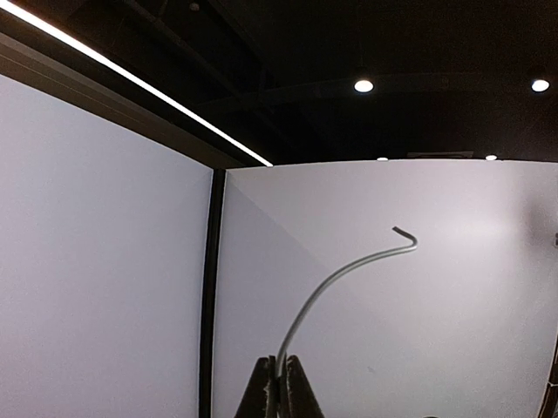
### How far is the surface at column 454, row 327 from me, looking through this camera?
Around 59.6 centimeters.

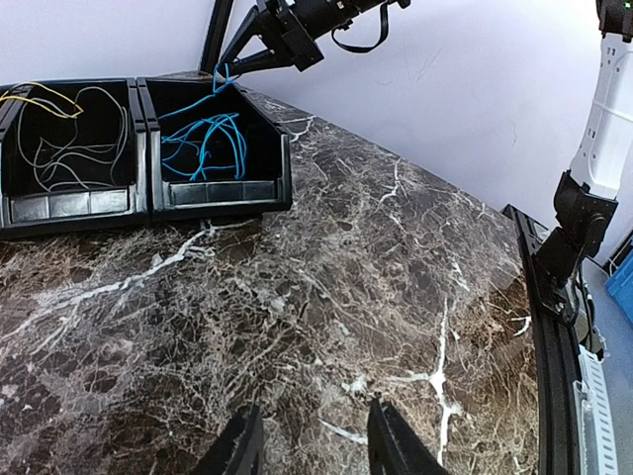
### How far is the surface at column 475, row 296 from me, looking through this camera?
Around 32.2 centimeters.

